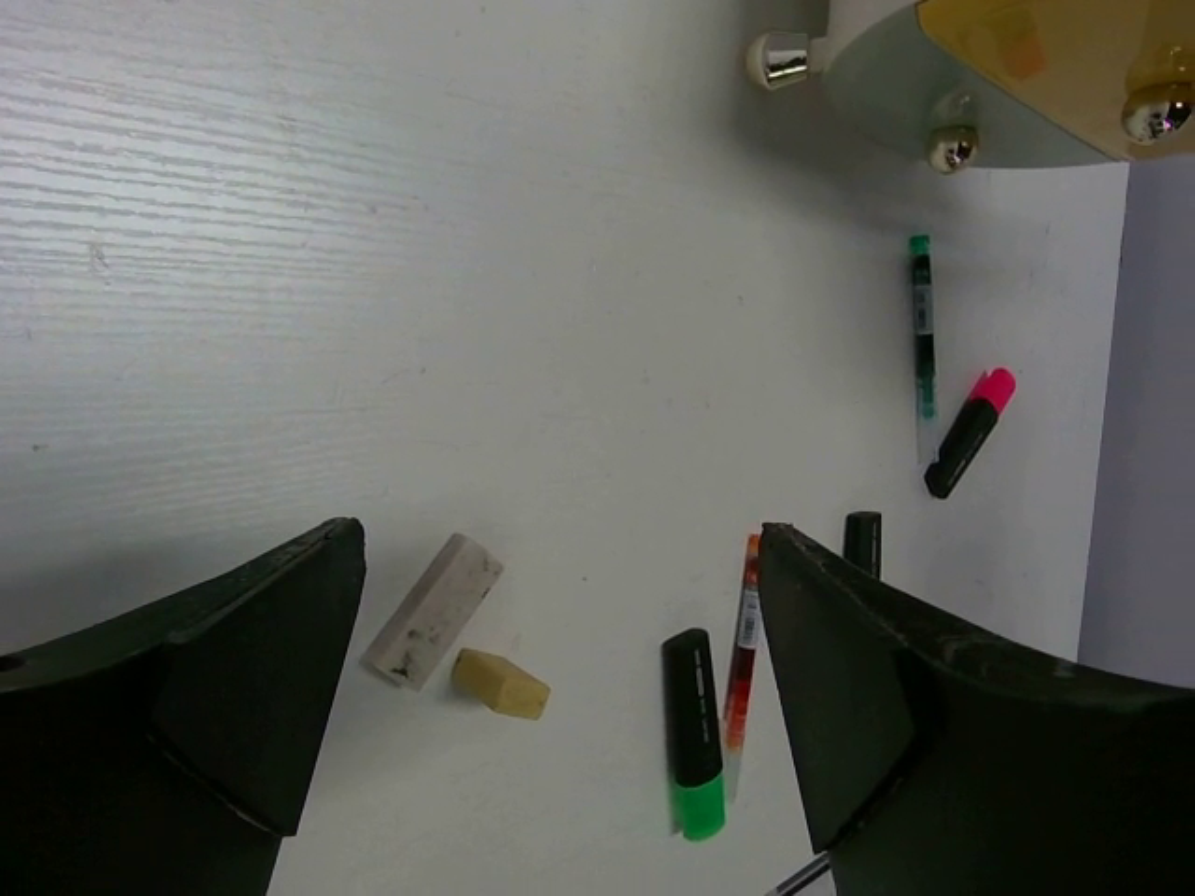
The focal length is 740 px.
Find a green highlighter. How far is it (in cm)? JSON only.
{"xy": [691, 704], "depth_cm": 34.6}
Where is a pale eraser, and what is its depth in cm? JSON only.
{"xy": [413, 643], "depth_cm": 25.4}
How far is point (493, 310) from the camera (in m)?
0.268
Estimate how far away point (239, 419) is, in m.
0.219
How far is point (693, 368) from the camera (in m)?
0.335
